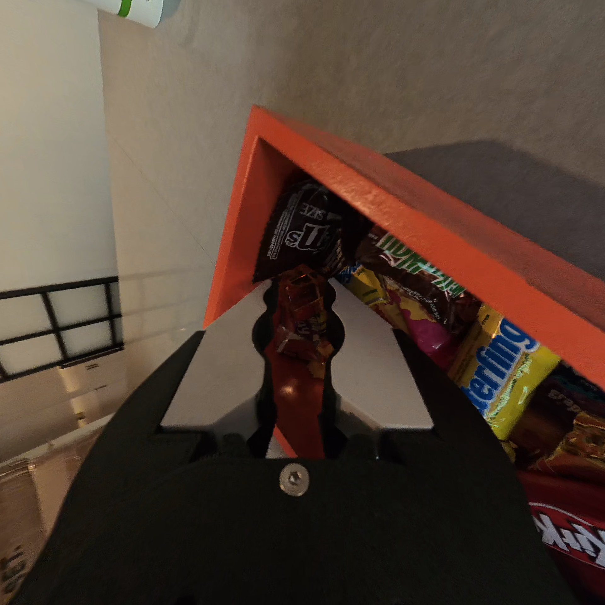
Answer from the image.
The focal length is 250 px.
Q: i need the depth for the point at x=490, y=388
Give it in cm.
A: 9.9 cm
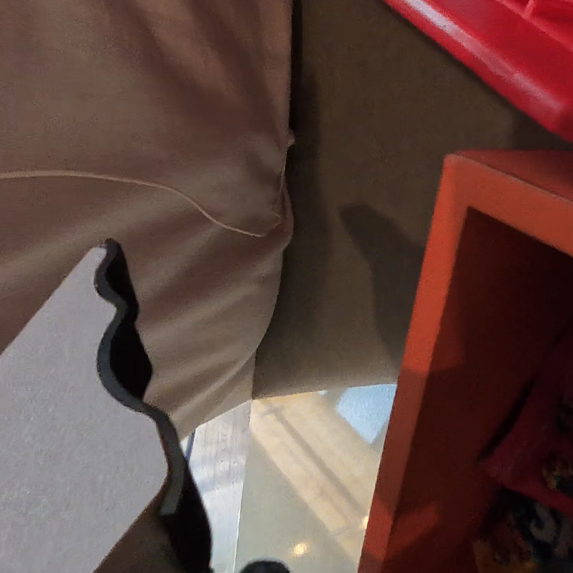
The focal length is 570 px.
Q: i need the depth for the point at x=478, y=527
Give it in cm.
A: 16.0 cm
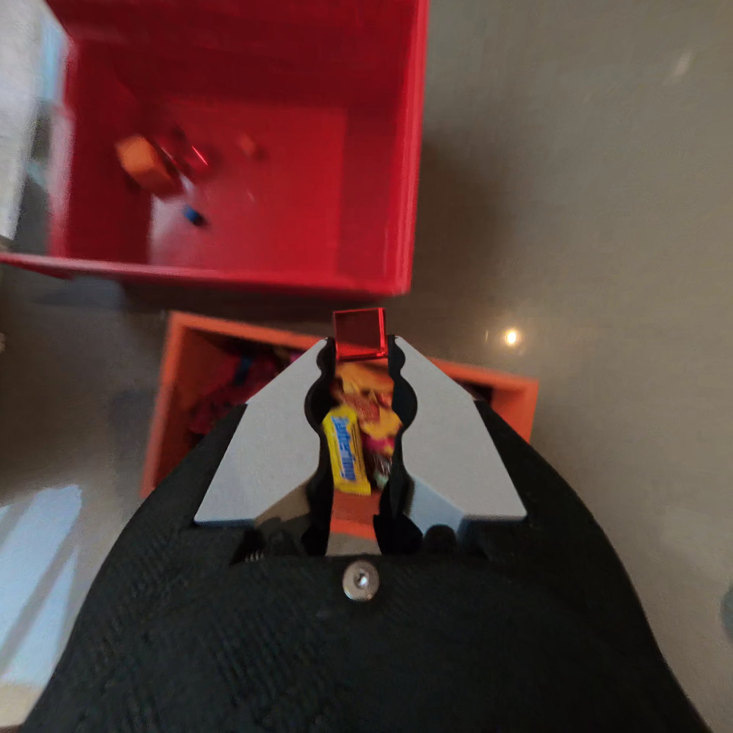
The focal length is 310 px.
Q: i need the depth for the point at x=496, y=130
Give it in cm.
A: 31.1 cm
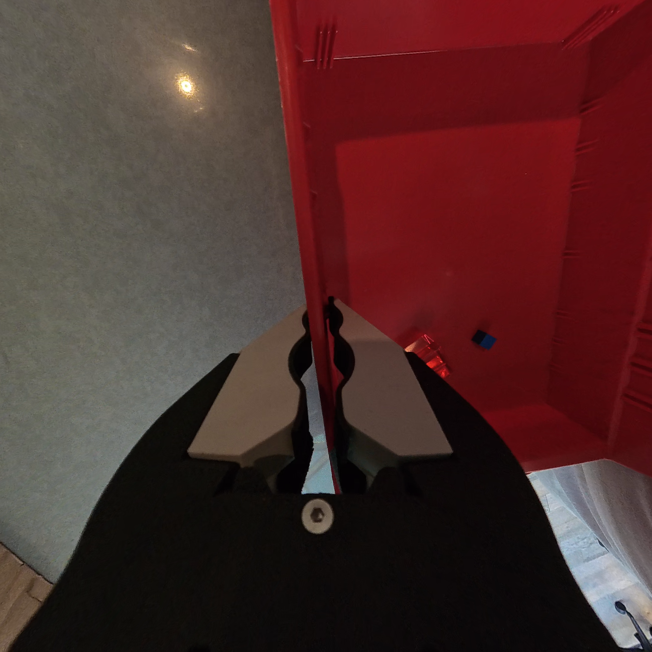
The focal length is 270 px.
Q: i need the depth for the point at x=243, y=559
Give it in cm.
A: 4.5 cm
